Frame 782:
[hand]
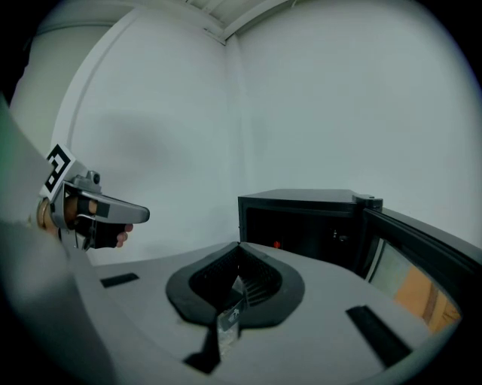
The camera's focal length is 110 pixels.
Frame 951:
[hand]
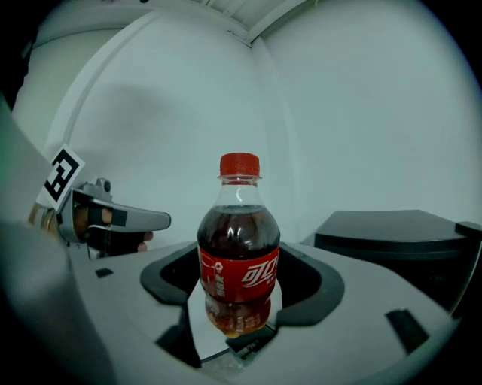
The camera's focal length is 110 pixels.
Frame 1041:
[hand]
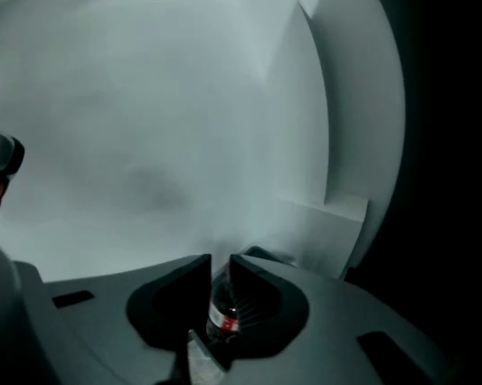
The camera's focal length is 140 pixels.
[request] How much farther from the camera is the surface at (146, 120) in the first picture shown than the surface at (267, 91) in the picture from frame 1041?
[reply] 0.134 m
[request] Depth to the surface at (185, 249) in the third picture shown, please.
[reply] 0.271 m
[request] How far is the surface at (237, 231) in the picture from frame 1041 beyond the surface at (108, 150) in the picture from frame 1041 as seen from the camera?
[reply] 0.227 m
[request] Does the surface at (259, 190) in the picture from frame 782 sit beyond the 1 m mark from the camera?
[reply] no
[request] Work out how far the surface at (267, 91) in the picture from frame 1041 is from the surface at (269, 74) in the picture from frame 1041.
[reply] 0.041 m
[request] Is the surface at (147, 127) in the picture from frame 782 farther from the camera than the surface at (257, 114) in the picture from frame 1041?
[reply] yes
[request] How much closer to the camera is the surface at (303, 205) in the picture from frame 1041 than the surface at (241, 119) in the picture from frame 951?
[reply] 0.209 m
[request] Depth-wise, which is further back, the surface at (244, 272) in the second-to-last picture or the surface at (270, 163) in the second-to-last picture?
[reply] the surface at (270, 163) in the second-to-last picture
